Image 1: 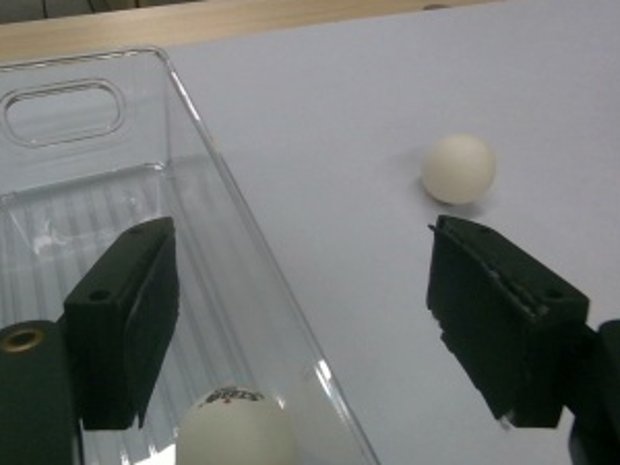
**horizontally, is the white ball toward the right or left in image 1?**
right

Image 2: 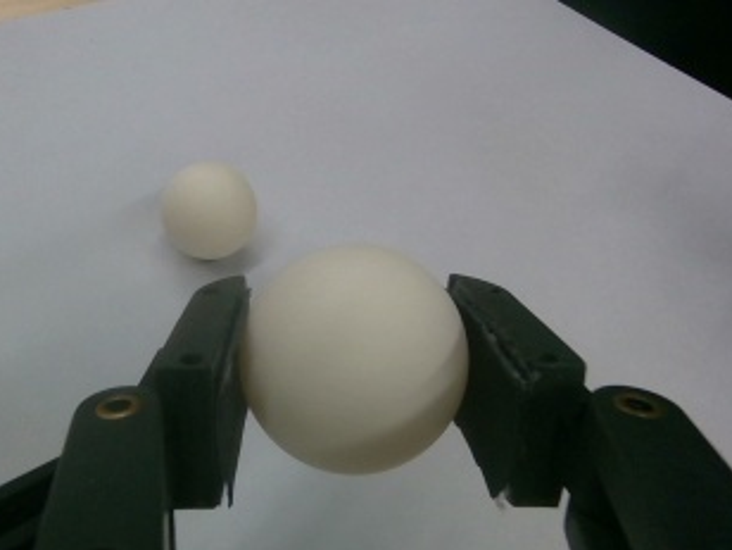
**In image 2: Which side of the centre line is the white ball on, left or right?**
left

